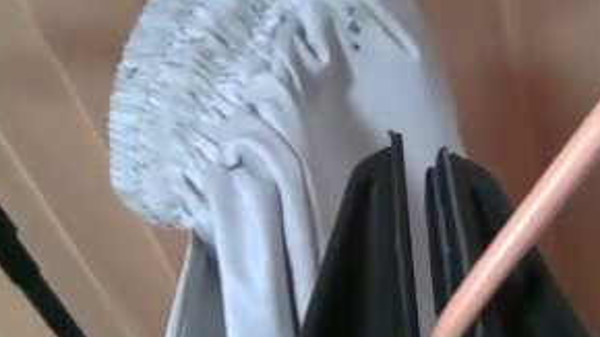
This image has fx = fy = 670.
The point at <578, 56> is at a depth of 22.2 inches.
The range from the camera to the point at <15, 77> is 27.9 inches.
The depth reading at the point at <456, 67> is 23.8 inches.
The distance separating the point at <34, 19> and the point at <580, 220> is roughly 21.9 inches.
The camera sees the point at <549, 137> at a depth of 24.2 inches.
